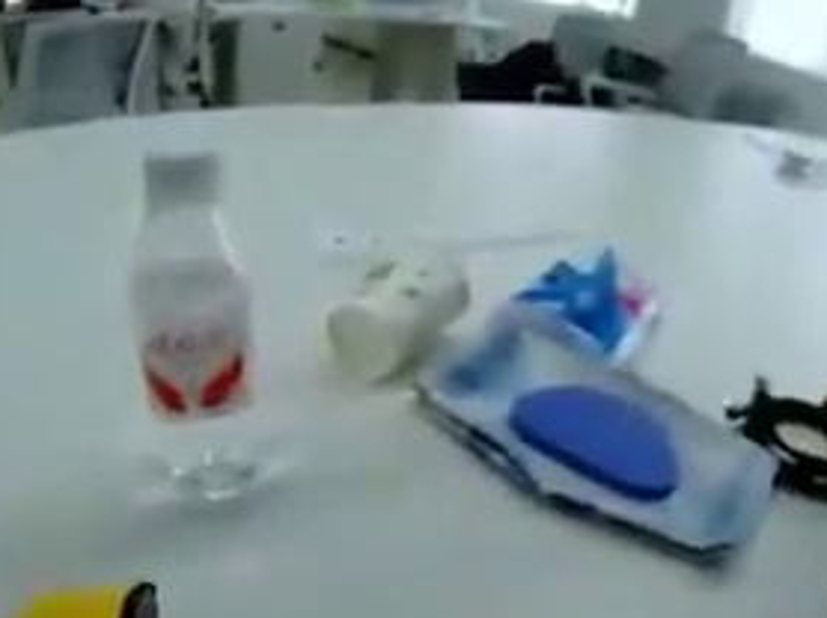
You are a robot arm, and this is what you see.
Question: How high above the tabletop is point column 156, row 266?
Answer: 134mm

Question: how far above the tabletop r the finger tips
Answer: 145mm

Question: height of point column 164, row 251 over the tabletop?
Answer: 139mm

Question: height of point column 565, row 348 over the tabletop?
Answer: 17mm

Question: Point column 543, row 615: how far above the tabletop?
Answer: 0mm

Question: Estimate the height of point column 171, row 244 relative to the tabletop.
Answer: 142mm

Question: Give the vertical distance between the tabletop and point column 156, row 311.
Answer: 117mm

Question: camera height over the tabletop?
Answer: 251mm

